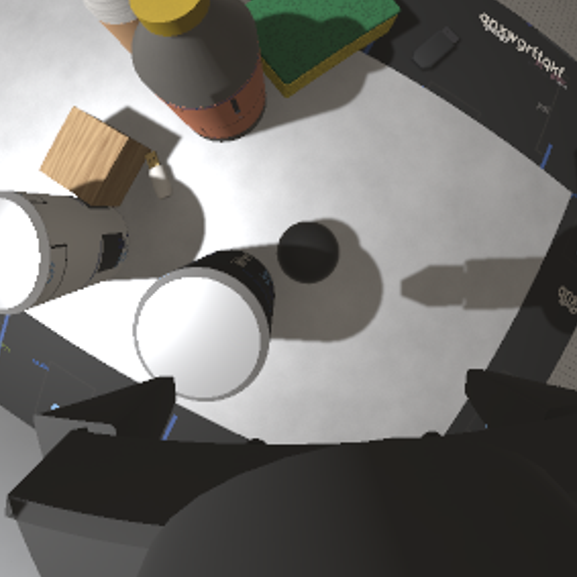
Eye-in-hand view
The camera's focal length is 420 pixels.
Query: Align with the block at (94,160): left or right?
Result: left
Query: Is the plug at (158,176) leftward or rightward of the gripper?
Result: left
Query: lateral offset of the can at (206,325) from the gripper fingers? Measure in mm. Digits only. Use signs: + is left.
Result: 48
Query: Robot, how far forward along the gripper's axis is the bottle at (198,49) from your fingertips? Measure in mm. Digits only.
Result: 43
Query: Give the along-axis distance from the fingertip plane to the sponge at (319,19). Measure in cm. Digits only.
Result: 14.2
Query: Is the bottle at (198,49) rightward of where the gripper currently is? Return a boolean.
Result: False
